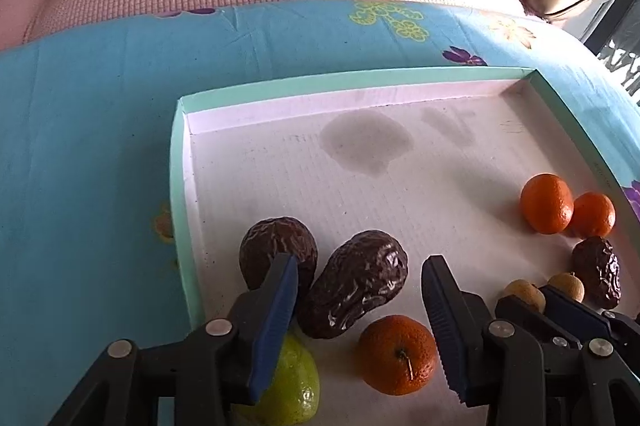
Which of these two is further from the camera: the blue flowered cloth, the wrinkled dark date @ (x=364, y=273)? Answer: The blue flowered cloth
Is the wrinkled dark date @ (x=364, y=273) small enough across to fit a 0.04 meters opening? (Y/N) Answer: Y
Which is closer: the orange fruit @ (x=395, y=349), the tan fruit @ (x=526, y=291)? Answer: The orange fruit
